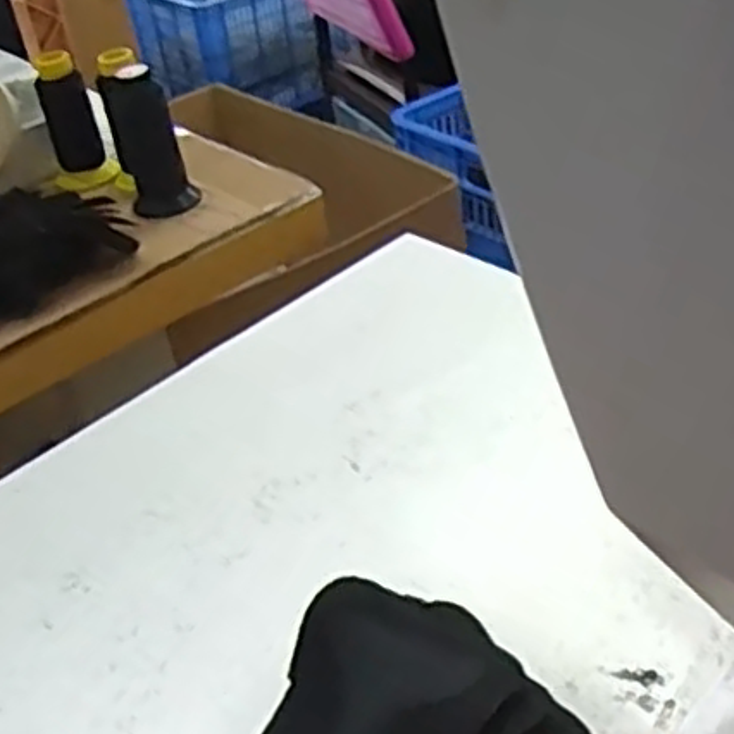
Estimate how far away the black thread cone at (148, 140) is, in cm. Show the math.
Edge pixels: (122, 62), (171, 217)
True size ≈ 14.2 cm
Apparent size = √((171 − 122)² + (217 − 62)²) = 163 px
Focal length ≈ 1020 px
Distance from the camera = focal length × true size ÷ apparent size = 1020 × 14.2 ÷ 163 = 88.9 cm
